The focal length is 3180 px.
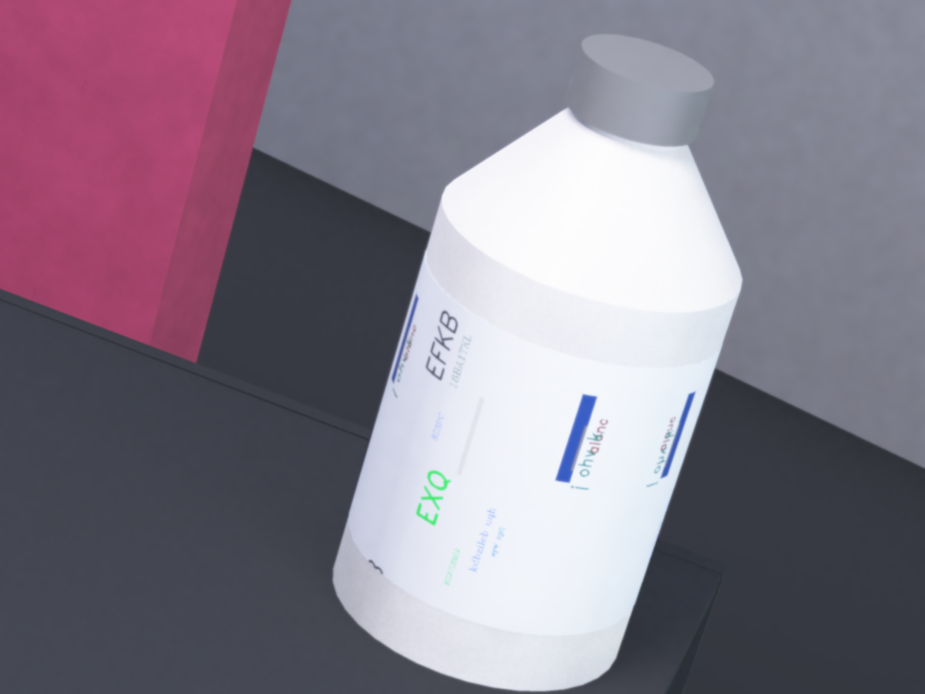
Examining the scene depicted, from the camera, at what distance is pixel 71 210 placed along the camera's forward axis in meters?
2.049

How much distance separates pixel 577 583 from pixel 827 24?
10.953 feet

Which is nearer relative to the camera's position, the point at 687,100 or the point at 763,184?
the point at 687,100

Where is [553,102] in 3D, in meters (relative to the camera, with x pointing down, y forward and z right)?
(-0.322, 4.198, 0.120)

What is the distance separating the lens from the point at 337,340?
394.1 cm

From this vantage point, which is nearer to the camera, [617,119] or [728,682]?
[617,119]

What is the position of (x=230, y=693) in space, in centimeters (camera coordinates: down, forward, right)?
(7.4, 68.3, -5.0)

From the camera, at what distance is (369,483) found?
722 millimetres

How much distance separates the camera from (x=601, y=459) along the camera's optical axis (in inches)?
27.31

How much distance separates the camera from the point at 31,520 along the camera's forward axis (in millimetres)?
727

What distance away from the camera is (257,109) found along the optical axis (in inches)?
82.93

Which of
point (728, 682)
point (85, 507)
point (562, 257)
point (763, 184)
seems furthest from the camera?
point (763, 184)

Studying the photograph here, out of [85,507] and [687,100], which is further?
[85,507]

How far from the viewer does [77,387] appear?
0.793m

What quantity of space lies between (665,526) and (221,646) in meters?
3.043

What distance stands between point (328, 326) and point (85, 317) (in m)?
1.902

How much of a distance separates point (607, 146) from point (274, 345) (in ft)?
10.514

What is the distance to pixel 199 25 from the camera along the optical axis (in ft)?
6.494

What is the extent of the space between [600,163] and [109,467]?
0.502 feet

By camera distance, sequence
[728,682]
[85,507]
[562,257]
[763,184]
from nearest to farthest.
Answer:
[562,257]
[85,507]
[728,682]
[763,184]

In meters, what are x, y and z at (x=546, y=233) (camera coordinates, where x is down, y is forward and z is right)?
(-0.024, 0.680, 0.018)

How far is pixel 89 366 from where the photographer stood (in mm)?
805

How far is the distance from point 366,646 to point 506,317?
0.087m
